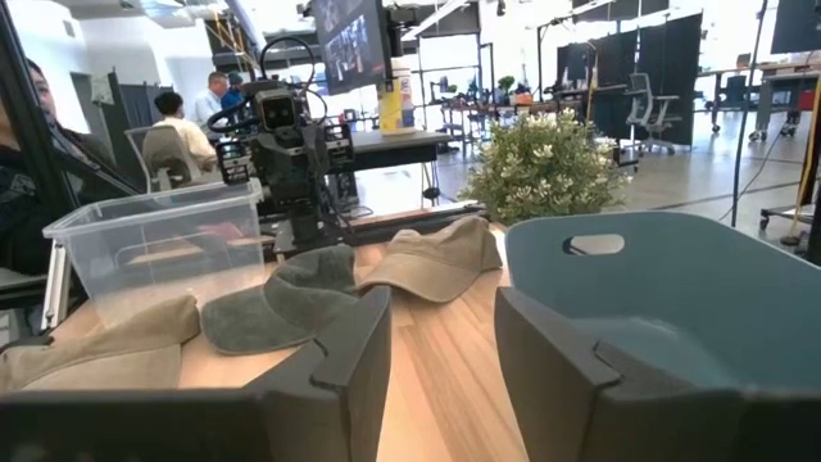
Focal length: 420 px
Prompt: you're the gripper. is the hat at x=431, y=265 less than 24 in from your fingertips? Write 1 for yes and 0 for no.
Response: 1

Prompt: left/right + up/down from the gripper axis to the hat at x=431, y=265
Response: 0.8 in to the right / 7.1 in down

